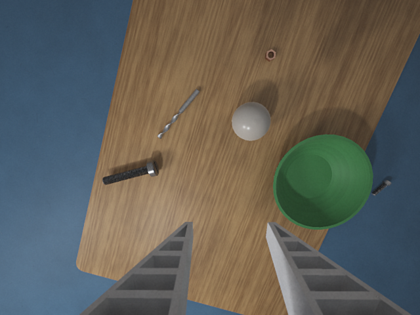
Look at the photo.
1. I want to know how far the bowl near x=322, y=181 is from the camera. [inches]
9.1 in
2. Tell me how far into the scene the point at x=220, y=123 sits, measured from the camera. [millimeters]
223 mm
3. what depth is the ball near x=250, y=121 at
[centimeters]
18.4 cm
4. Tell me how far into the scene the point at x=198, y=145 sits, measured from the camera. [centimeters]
22.7 cm
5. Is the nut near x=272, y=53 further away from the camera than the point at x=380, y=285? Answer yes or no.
no
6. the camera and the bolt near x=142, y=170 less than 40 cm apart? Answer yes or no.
yes
